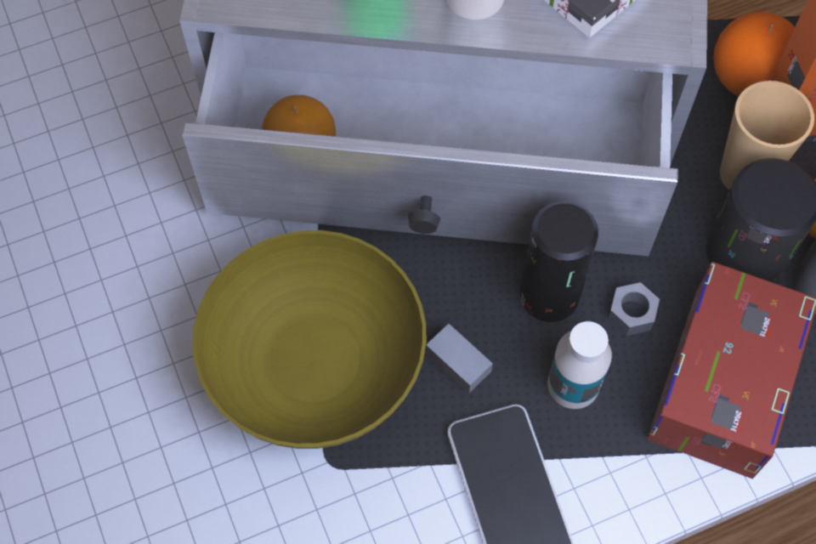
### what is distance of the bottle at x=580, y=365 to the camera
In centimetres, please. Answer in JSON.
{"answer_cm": 99.9}

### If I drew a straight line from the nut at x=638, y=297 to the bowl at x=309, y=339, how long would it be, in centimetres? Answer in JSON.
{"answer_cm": 29.2}

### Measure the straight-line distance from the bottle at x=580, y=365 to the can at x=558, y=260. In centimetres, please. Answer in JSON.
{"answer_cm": 8.6}

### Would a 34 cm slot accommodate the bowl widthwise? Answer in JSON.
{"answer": true}

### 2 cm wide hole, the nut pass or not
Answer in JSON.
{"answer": false}

